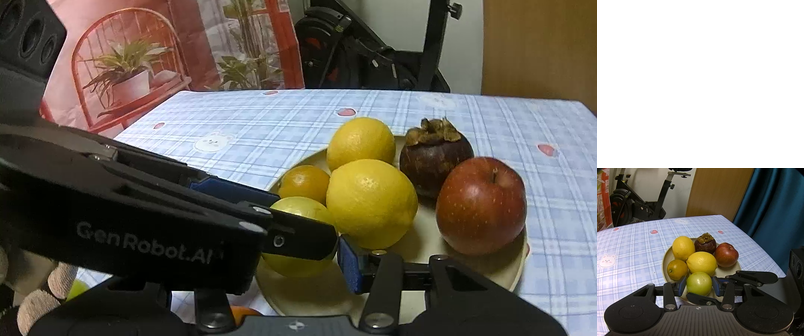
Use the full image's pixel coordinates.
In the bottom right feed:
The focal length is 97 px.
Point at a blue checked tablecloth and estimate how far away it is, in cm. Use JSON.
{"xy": [629, 248], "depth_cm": 23.0}
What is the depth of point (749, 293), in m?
0.074
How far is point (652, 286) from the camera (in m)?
0.089
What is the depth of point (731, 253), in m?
0.219
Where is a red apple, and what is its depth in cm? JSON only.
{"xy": [726, 254], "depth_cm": 21.7}
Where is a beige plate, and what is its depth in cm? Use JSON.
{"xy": [663, 266], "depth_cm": 19.7}
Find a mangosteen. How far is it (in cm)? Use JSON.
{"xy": [705, 244], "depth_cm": 23.4}
